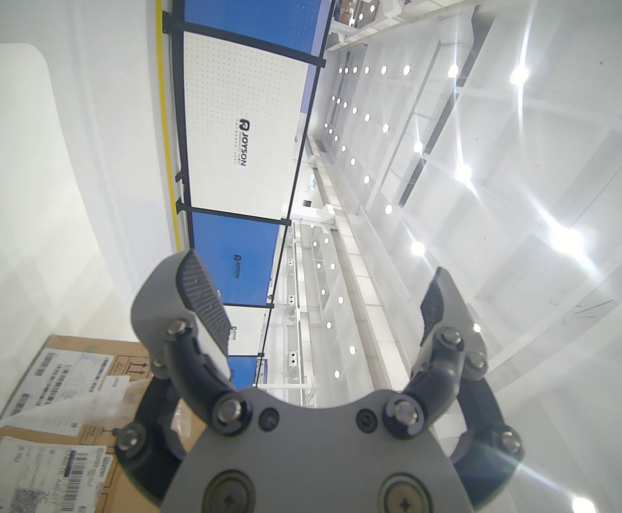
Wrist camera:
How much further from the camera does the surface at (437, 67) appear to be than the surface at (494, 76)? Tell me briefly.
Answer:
Around 1.13 meters, I think.
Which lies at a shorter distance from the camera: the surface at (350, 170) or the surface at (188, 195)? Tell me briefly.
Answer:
The surface at (188, 195), it seems.
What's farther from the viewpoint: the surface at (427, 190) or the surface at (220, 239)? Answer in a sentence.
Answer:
My answer is the surface at (427, 190).
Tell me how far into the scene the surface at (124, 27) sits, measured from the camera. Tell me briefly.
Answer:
Roughly 1.11 meters.
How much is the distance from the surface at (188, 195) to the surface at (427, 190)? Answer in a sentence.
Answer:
The distance is about 4.90 meters.
